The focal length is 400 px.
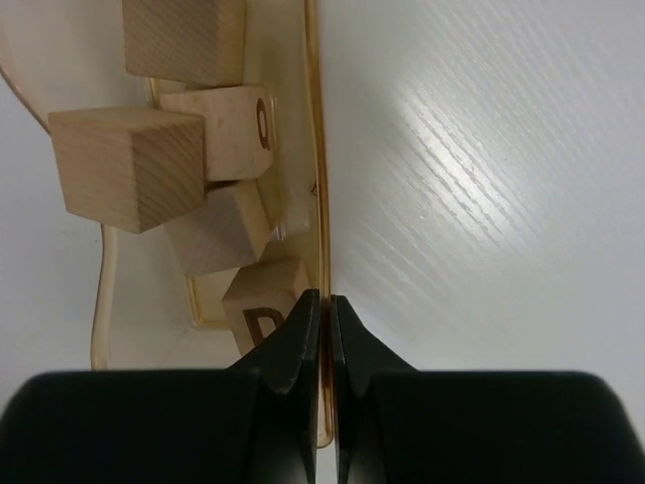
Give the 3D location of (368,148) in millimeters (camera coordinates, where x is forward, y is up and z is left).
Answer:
(159, 39, -15)

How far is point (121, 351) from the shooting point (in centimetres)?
20.5

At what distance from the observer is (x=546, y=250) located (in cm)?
17.0

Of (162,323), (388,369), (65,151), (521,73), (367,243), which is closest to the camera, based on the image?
(388,369)

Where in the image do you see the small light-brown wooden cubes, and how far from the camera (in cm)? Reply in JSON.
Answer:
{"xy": [126, 166], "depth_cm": 10.3}

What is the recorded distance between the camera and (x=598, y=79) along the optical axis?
0.472ft

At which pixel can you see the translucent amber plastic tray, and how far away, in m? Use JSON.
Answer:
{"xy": [313, 151], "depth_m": 0.160}

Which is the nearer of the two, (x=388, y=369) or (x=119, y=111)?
(x=388, y=369)

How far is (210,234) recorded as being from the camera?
14.1 cm

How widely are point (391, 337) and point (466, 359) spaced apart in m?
0.039

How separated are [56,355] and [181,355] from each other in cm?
7.0

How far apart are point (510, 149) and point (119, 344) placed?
20.6 centimetres

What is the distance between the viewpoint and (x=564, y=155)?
0.155 metres

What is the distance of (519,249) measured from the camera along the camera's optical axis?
0.561ft

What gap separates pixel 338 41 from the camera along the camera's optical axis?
145mm

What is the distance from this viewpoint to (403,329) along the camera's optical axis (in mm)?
190

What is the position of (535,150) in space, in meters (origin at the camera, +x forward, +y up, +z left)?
(0.155, 0.038, -0.081)

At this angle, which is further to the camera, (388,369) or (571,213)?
(571,213)

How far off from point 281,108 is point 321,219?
48mm
